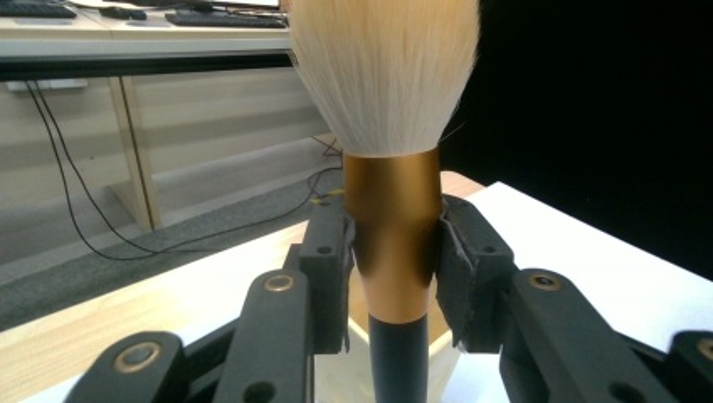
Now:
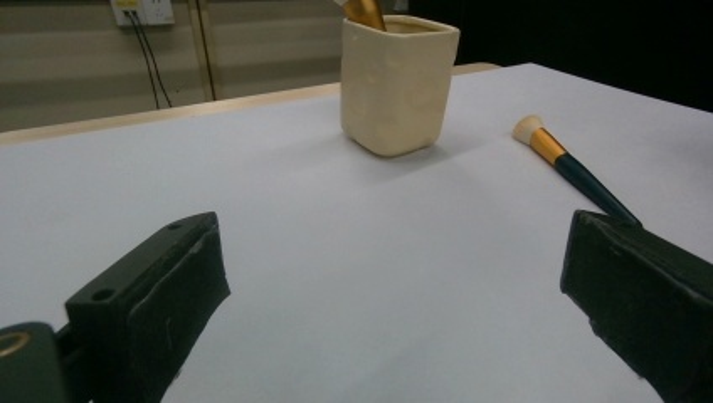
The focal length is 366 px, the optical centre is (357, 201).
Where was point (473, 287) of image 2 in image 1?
out of view
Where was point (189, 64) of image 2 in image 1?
[105, 128]
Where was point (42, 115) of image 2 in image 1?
out of view
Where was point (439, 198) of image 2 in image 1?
out of view
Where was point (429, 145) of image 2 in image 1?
out of view
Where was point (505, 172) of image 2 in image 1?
out of view
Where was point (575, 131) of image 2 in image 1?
hidden
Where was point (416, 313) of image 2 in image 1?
out of view
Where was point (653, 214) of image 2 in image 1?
out of view
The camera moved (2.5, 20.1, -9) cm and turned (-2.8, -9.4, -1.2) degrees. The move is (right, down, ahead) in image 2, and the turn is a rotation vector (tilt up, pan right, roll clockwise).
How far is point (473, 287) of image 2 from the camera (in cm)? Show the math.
Match in image 1: out of view, so can't triangulate
Estimated depth ~ 21.8 cm
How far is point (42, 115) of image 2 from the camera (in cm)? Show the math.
Match in image 1: out of view, so can't triangulate
Estimated depth ~ 116.1 cm
